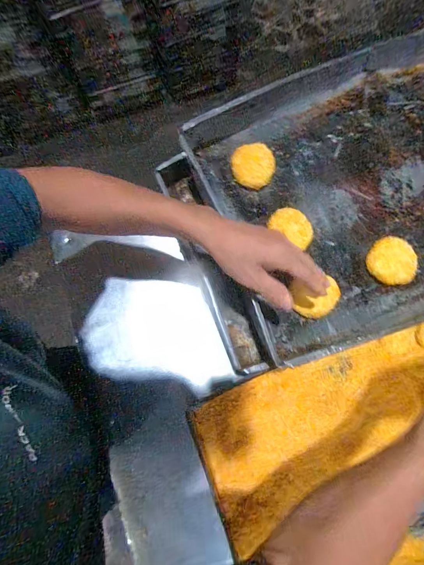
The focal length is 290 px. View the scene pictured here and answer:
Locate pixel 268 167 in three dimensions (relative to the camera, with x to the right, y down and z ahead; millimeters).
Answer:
(84, -172, 435)

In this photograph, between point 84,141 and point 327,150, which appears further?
point 327,150

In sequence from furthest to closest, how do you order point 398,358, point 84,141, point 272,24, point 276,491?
point 398,358, point 276,491, point 84,141, point 272,24

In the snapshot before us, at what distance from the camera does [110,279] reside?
0.57 meters

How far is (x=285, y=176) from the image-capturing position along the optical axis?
45.7 cm

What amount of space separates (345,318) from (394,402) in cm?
22.2

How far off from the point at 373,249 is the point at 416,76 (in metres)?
0.31

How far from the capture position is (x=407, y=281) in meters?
0.41

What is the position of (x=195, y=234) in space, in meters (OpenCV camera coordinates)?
(-0.018, -0.051, 0.312)

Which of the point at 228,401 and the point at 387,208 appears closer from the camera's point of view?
the point at 387,208

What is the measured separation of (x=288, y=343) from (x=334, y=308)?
0.09 m

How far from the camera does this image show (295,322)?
0.42 metres

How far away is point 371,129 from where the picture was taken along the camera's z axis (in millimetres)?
461

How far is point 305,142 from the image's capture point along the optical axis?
18.31 inches

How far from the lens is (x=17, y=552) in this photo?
14.69 inches

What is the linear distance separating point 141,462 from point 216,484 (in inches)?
5.38

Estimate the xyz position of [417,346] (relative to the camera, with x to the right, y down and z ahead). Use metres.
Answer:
(0.370, 0.116, 0.523)

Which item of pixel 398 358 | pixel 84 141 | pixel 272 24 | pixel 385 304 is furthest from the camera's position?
pixel 398 358

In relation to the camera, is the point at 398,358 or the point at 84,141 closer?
the point at 84,141

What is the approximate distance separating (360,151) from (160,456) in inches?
24.01

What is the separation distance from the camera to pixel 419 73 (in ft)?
1.58

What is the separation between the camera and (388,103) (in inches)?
18.34

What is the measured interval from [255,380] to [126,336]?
25.7 centimetres
